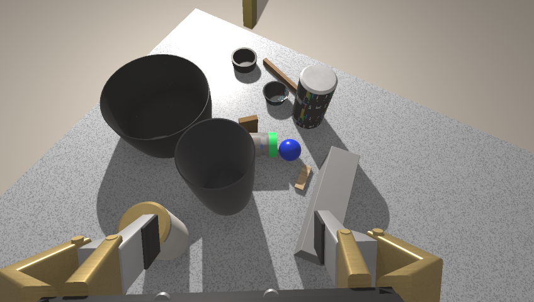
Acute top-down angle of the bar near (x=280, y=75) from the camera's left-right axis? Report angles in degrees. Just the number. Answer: 49
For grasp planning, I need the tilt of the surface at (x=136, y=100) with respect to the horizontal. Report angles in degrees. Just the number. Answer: 78
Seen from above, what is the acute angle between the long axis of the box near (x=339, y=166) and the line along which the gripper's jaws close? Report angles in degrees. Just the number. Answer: 68
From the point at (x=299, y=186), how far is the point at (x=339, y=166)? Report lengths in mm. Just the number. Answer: 92
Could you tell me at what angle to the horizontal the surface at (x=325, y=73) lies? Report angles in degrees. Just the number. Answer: 0
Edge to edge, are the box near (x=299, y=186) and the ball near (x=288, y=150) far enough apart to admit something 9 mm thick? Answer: yep
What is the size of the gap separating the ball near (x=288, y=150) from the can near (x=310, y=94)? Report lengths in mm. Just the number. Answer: 45
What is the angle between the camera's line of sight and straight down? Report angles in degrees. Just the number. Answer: 26
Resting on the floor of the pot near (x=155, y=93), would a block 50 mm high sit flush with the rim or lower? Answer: yep
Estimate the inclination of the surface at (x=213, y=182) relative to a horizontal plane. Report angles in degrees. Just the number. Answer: 0
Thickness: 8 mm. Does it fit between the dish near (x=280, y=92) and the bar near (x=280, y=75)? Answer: yep
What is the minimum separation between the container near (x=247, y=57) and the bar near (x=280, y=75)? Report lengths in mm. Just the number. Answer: 14
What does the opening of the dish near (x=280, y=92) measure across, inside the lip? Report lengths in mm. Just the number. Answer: 50
